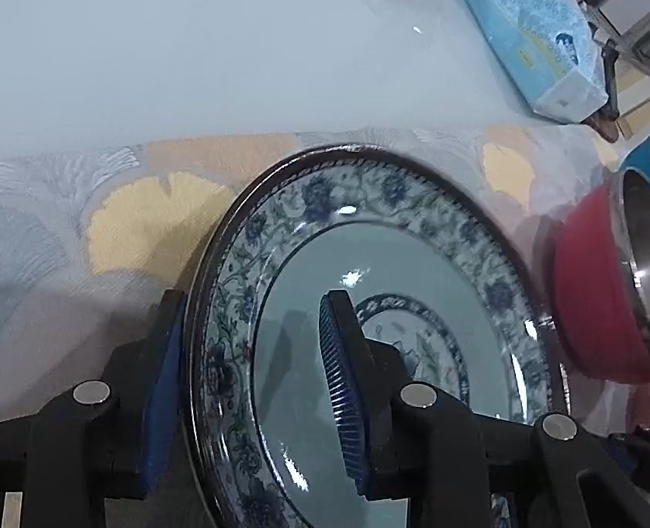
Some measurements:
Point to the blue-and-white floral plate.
454,284

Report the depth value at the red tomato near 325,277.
This photo doesn't show any red tomato.

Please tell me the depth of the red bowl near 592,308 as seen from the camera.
I'd say 20.7 cm.

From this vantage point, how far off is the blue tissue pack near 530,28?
31.8 cm.

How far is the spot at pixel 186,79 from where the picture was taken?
17.6 cm, roughly.

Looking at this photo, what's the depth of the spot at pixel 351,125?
Looks like 21.6 cm.

